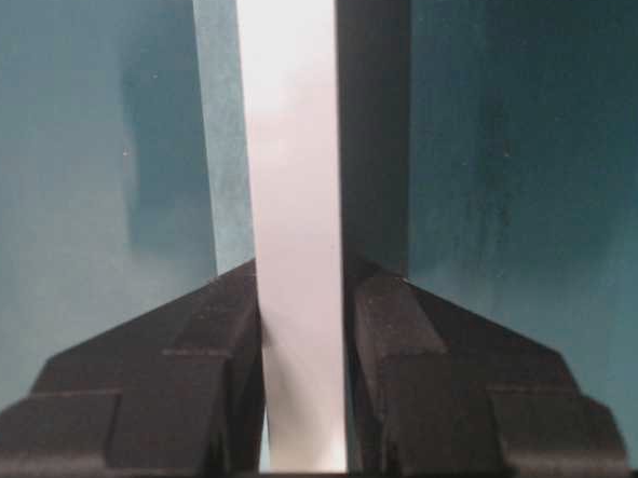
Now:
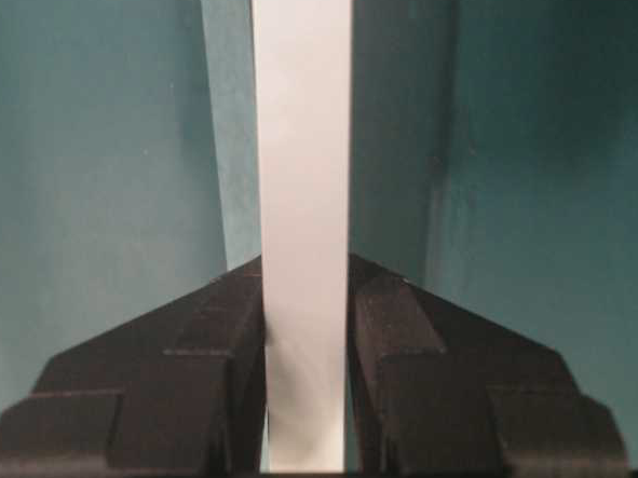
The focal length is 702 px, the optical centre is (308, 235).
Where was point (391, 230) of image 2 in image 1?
[409, 247]
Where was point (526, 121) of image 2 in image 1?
[569, 120]
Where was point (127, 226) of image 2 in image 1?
[105, 238]
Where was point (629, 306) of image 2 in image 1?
out of view
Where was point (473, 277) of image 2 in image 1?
[504, 303]
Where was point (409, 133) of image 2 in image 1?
[432, 133]
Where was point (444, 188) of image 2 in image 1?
[471, 198]
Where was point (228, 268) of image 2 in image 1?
hidden
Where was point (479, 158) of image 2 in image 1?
[513, 163]
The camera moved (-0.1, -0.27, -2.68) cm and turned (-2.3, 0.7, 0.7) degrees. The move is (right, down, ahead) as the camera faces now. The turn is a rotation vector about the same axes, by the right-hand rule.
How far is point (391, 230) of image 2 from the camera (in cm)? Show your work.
Same point in image 1: (409, 247)
Lens distortion: small
Corrected for the turn = (409, 247) rotated by (2.3, -0.7, -0.7) degrees = (400, 218)
Shift in y = 218 - 230 = -12 px
Pixels from centre = 218 - 235 = -17 px
Depth = (focal length * move down - pixels from centre * move ahead) / shift = (702 * (-0.27) - (-17) * (-2.68)) / (-12) = (-189.54 - 45.56) / (-12) = -235.1 / (-12) = 19.6 cm
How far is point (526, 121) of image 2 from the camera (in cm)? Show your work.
Same point in image 1: (569, 120)
Lens distortion: small
Corrected for the turn = (569, 120) rotated by (2.3, -0.7, -0.7) degrees = (560, 88)
Shift in x = 560 - 526 = 34 px
Pixels from centre = 560 - 308 = 252 px
Depth = (focal length * move right - pixels from centre * move ahead) / shift = (702 * (-0.1) - 252 * (-2.68)) / 34 = (-70.2 - (-675.36)) / 34 = 605.16 / 34 = 17.8 cm
